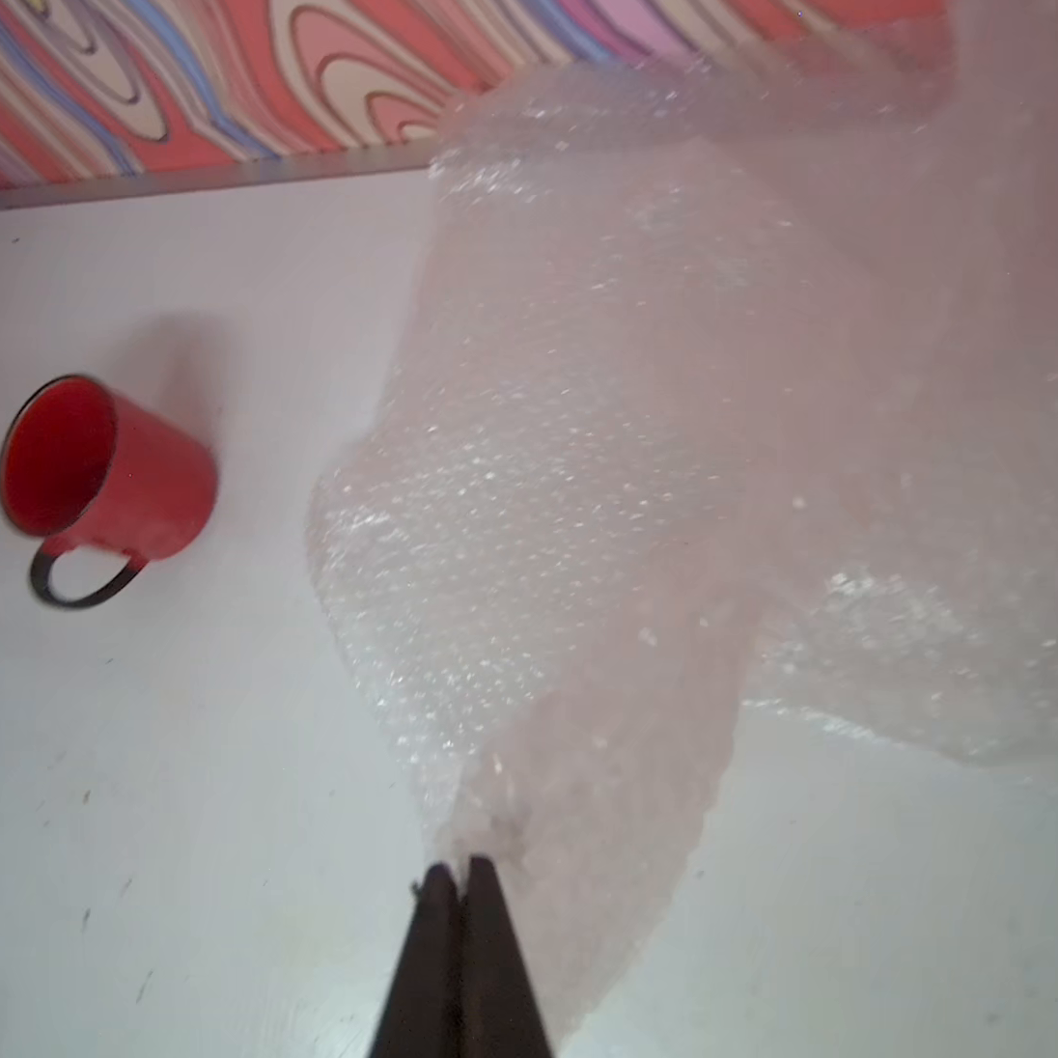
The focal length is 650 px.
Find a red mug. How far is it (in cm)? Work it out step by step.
Pixel: (142, 509)
Endpoints: (36, 595), (146, 410)
Apparent size = √((146 - 36)² + (595 - 410)²) = 215 px
Actual size ≈ 13.3 cm
Depth = focal length · actual size / apparent size = 650 · 13.3 / 215 = 40.2 cm
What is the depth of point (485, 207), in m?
0.399
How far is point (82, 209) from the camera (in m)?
0.538
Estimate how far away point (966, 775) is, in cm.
26.4
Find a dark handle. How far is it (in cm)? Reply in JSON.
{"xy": [44, 561], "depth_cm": 39.3}
